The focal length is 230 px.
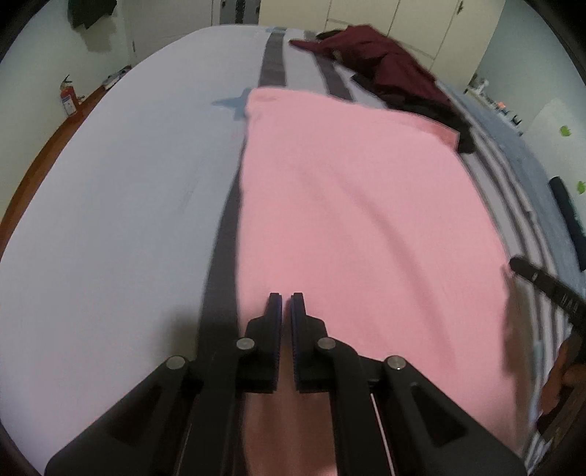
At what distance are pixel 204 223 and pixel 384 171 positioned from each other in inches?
5.87

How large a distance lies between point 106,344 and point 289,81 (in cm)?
34.6

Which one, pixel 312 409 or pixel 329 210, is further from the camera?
pixel 329 210

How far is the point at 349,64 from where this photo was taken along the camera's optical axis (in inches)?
12.38

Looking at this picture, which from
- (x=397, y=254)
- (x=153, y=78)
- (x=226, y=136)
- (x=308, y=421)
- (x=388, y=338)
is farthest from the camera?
(x=153, y=78)

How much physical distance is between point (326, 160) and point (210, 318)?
13.7 centimetres

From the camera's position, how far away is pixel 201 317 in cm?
11.0

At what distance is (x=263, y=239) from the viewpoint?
12.8cm

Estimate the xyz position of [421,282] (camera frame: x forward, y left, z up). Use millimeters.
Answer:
(129, -88, -28)

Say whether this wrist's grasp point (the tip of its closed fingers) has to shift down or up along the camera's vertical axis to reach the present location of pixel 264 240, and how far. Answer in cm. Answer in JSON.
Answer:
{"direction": "up", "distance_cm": 3.5}

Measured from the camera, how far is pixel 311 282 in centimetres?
11.9

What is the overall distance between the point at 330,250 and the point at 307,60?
1.277 feet

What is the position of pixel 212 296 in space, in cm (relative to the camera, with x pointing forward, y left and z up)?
(11.7, 4.1, -3.1)

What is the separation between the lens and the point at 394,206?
0.516 ft

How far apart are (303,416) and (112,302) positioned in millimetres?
126

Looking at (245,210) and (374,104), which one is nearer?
(245,210)

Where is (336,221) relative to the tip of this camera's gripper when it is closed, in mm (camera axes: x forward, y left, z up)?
(9, -31, 47)

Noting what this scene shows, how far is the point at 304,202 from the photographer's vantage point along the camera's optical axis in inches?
5.64

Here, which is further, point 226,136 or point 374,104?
point 374,104

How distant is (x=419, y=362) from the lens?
0.104 meters

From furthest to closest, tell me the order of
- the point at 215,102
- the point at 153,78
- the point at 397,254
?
1. the point at 153,78
2. the point at 215,102
3. the point at 397,254

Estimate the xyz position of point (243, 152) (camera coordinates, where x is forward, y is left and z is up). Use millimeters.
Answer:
(171, 36, 71)

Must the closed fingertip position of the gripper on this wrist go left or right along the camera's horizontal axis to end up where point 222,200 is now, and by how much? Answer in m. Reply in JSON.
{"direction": "left", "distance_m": 0.044}

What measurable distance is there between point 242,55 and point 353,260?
1.362 feet

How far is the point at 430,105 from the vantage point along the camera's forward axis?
0.878 feet

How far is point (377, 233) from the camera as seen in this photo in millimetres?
141

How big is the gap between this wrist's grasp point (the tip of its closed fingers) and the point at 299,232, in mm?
40
